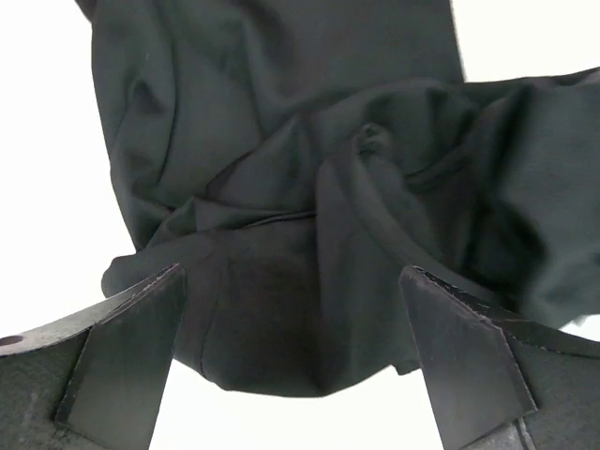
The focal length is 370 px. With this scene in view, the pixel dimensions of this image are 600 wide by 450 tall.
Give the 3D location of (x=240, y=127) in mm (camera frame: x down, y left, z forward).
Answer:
(-66, 40, 239)

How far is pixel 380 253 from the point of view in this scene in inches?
6.71

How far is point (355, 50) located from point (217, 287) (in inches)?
6.26

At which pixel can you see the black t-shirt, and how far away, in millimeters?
(280, 187), 206 millimeters

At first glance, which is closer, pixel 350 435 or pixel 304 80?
pixel 304 80

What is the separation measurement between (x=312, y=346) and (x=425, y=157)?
0.117m

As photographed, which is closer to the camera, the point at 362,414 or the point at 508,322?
the point at 508,322

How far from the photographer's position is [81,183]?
0.900 feet

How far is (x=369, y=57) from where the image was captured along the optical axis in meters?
0.215

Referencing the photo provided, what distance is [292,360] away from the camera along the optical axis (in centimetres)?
18.1

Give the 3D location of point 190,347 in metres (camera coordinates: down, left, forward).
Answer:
(0.063, 0.058, 0.192)

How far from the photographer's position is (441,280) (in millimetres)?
124

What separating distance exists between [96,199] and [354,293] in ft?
0.696

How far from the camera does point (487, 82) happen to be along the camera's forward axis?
204mm

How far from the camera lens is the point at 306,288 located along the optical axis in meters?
0.190

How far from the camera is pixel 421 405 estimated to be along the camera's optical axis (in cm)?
23.6

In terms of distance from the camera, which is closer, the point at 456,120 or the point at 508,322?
the point at 508,322

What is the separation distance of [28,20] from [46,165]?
107 mm
